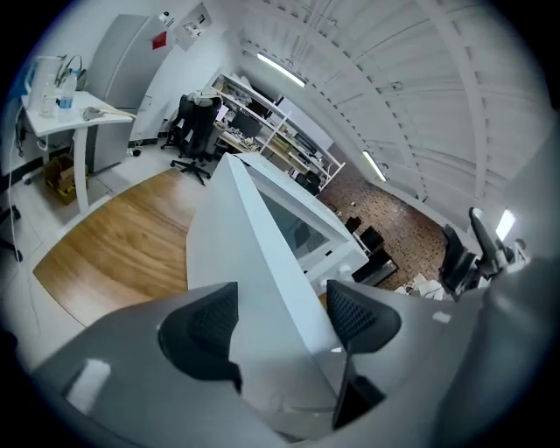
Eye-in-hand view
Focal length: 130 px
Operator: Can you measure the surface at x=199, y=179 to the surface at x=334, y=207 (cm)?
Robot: The distance is about 407.3 cm.
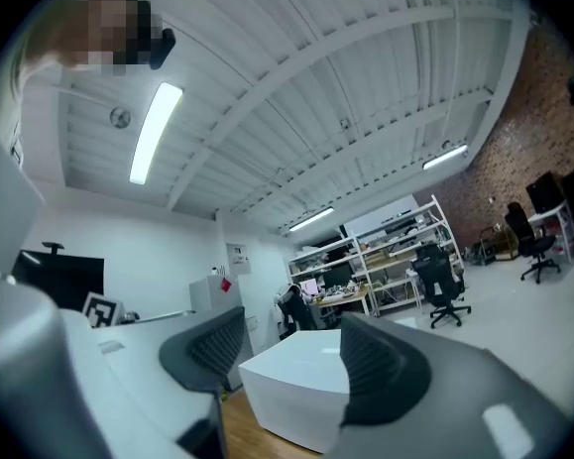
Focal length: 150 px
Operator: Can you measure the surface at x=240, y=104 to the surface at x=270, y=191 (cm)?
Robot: The distance is about 178.2 cm.
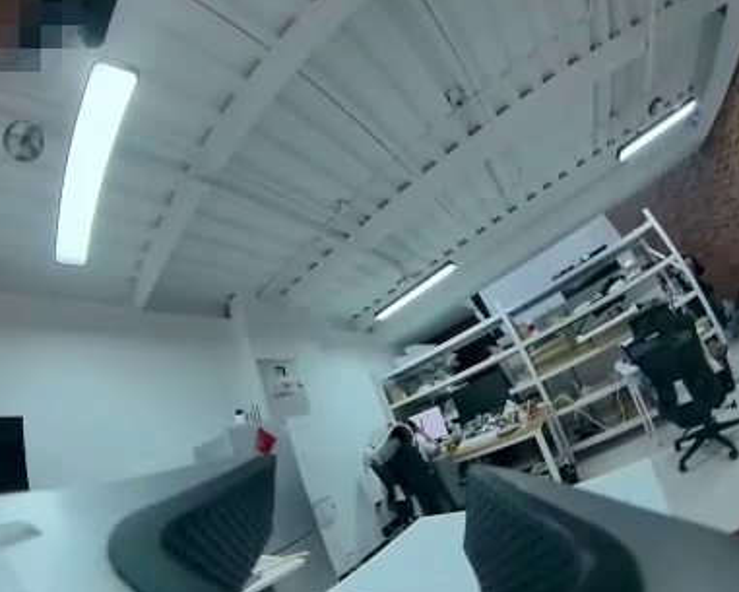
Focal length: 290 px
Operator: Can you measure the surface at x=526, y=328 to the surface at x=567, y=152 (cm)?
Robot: The distance is about 208.9 cm.
